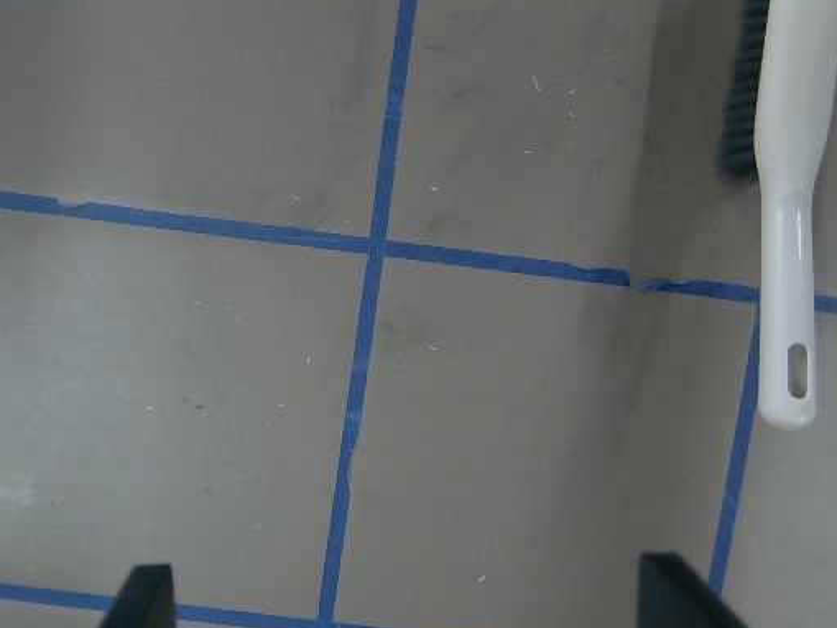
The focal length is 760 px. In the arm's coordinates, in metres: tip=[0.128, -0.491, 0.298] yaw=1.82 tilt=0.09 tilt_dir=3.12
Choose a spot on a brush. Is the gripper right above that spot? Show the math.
Brush: at (785, 78)
Spot straight below the gripper: (356, 390)
Offset right in the picture ≈ 0.225 m
Offset up in the picture ≈ 0.166 m
Picture right, in the arm's axes = (cos(yaw), sin(yaw)) = (cos(1.82), sin(1.82)) = (-0.247, 0.969)
Picture up, in the arm's axes = (-sin(yaw), cos(yaw)) = (-0.969, -0.247)
Move = offset right · picture right + offset up · picture up = 0.225 · (-0.247, 0.969) + 0.166 · (-0.969, -0.247) = (-0.216, 0.177) m
New position = tip + move = (0.128, -0.491) + (-0.216, 0.177) = (-0.088, -0.314) m
Distance to move = √((-0.216)² + 0.177²) = 0.279 m
Lined up (within 0.02 m)? 0.279 ≥ 0.02, so no
